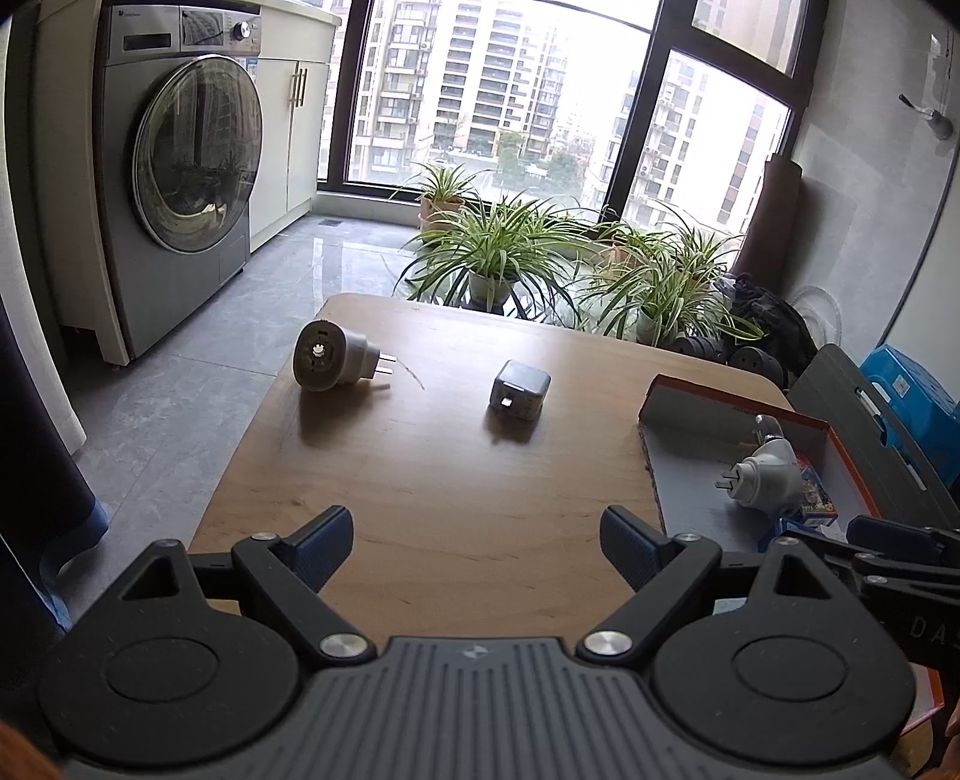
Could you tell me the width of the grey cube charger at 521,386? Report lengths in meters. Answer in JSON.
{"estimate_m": 0.039}
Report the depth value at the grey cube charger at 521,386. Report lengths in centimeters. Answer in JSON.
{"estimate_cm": 33.7}
